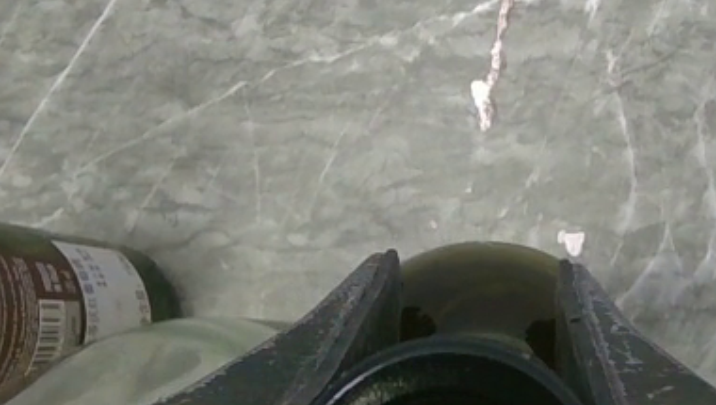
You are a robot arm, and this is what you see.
I need the actual distance from the point at (630,208) to the point at (402,72), not the on-screen one. Around 12.4 centimetres.
How far off is the point at (115,115) from whoever took this picture? 42.3 centimetres or so.
The point at (579,14) — depth? Around 36.8 centimetres.
